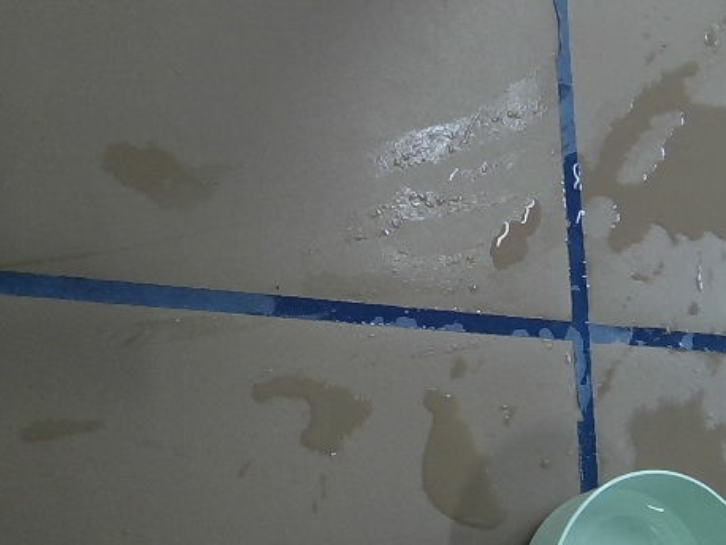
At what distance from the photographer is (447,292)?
36.1 centimetres

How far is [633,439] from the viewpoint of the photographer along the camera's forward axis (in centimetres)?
37.1

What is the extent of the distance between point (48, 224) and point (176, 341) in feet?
0.233

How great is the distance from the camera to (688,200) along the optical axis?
42.2 cm

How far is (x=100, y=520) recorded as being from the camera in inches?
11.44

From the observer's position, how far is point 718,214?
426mm

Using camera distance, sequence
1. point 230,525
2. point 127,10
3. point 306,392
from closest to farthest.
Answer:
1. point 230,525
2. point 306,392
3. point 127,10

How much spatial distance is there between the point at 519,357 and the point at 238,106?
0.596ft

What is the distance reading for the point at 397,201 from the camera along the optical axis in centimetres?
36.5

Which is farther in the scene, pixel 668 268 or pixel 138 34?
pixel 668 268

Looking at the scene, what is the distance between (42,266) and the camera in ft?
1.013

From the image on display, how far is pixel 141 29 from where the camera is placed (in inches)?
13.73

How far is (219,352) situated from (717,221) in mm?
296

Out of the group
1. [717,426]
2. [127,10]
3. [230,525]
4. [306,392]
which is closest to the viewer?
[230,525]

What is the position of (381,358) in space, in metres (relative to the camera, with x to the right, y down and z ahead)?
(0.009, 0.040, 0.342)

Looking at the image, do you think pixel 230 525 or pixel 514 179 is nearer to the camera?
pixel 230 525

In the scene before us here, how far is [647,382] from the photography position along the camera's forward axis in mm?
382

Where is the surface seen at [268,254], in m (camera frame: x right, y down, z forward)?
(-0.043, -0.008, 0.339)

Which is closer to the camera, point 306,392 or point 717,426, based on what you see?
point 306,392

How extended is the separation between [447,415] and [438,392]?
0.012 meters

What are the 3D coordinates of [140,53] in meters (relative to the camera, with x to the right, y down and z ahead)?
(-0.101, -0.099, 0.346)

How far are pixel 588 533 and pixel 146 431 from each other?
20.9 centimetres

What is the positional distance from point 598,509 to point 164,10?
312mm
